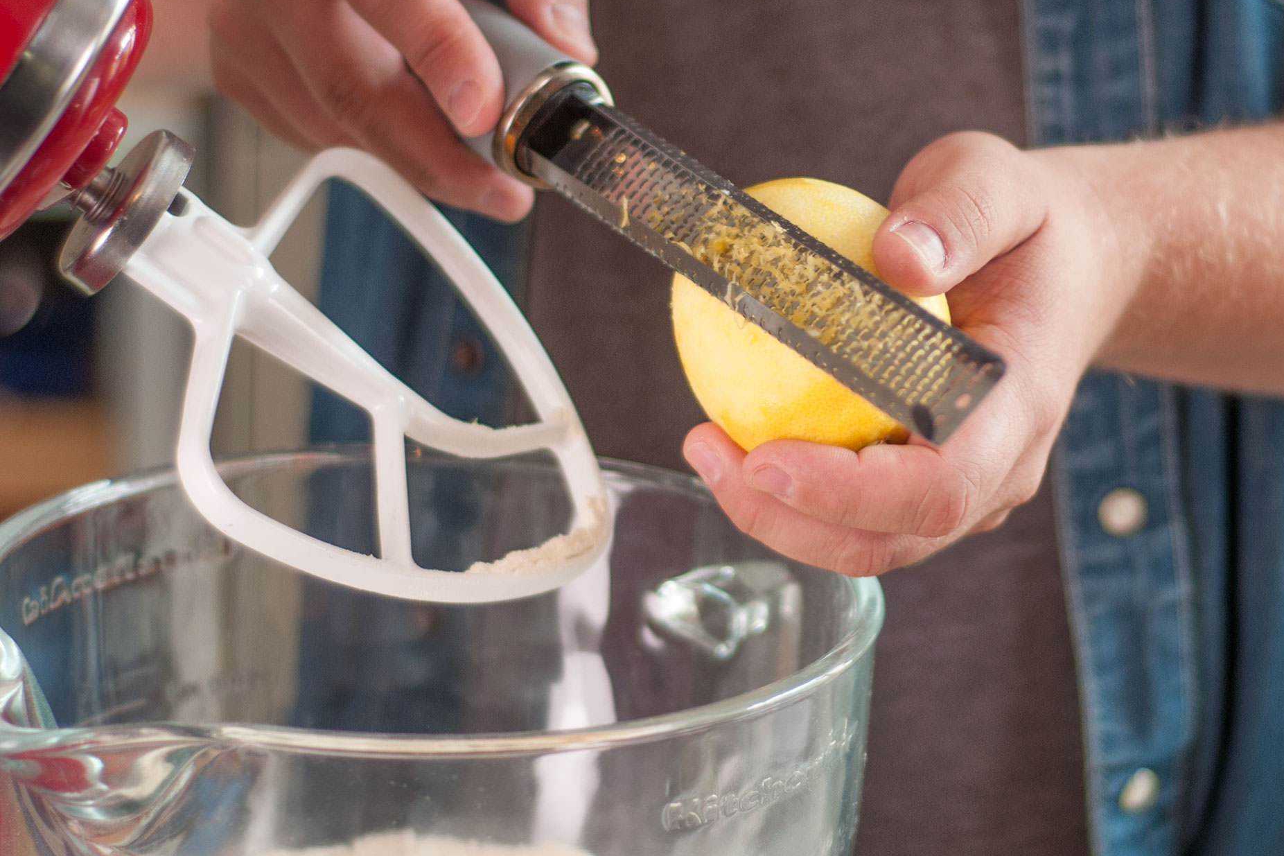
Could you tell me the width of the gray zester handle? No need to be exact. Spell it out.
three centimetres

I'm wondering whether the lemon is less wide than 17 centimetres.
yes

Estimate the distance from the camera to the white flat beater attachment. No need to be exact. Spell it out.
forty-eight centimetres

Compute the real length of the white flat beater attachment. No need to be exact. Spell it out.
fifteen centimetres

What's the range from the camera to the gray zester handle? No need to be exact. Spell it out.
forty-nine centimetres

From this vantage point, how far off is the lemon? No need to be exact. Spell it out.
forty-six centimetres

